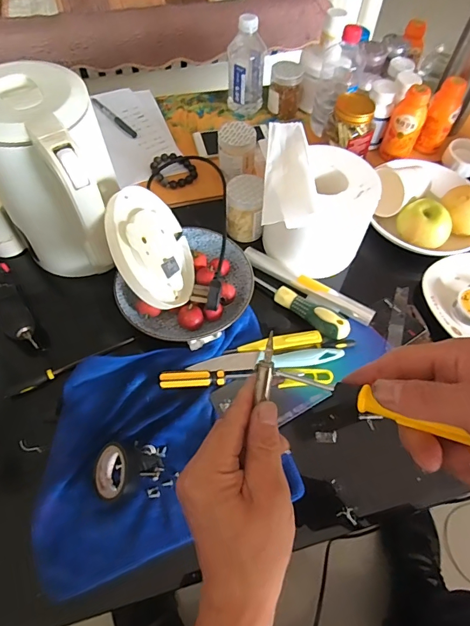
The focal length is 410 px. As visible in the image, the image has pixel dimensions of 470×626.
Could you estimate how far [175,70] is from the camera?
118.7cm

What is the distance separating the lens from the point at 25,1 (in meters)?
1.049

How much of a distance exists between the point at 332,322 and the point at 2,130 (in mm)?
410

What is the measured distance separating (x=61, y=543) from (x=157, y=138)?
1.995 feet

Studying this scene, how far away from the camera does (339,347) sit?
519 mm

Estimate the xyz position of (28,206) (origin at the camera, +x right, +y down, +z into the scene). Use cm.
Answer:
(-23.1, -12.0, 46.6)

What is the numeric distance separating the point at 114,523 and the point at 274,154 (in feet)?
1.552

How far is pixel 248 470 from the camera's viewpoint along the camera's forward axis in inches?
10.79

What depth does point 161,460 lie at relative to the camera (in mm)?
449

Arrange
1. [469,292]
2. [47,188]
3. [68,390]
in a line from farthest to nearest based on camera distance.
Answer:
[469,292] → [68,390] → [47,188]

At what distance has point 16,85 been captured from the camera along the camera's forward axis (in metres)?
0.421

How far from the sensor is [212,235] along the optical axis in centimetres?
58.2

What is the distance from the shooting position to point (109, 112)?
2.404ft

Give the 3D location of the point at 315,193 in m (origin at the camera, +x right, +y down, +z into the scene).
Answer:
(0.099, -0.146, 0.491)

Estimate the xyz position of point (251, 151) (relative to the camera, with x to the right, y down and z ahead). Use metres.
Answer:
(0.026, -0.247, 0.616)

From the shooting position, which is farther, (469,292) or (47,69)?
(469,292)

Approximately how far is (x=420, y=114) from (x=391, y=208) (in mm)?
177

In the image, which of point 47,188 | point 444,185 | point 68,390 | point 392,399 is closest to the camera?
point 392,399

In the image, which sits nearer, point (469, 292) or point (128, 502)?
point (128, 502)

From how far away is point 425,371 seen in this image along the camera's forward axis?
25.0cm

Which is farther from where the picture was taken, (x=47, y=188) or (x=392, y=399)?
(x=47, y=188)

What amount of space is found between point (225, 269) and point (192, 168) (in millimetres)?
225

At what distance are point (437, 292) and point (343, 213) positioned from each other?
19.0 cm
